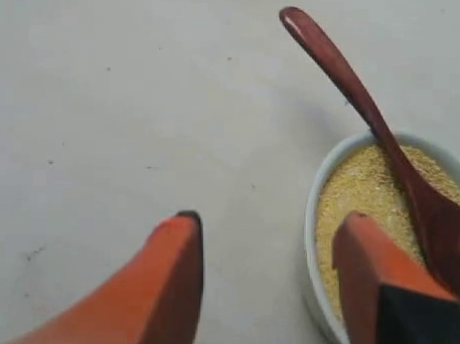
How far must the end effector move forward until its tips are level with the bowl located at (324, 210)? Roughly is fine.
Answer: About 9 cm, forward only.
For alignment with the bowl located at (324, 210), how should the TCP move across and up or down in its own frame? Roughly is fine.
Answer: Shift 2 cm to the right and 5 cm down.
